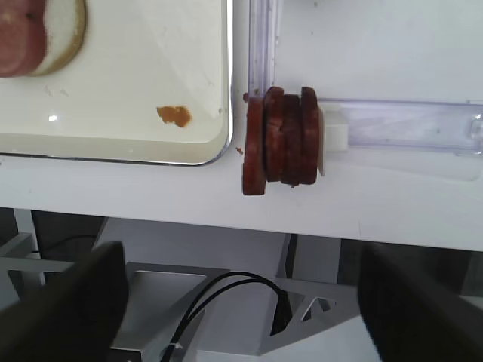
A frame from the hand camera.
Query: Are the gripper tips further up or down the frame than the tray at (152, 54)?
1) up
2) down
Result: 2
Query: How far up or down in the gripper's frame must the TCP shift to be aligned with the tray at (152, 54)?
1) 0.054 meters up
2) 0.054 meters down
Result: 1
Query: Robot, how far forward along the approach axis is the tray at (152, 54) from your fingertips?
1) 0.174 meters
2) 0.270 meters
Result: 1
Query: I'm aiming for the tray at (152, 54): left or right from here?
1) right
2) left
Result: 2
